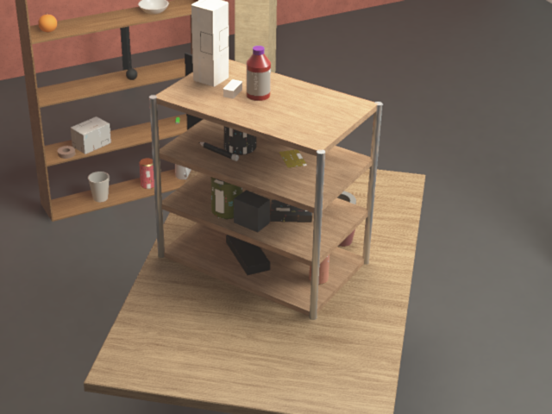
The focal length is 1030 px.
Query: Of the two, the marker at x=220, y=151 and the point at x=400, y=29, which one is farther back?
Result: The point at x=400, y=29.
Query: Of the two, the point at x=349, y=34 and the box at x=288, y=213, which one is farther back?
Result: The point at x=349, y=34.
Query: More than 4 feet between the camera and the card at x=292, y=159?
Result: Yes.
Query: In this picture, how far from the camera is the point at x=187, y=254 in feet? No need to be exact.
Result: 10 feet.
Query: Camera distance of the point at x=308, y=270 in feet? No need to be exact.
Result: 10 feet.
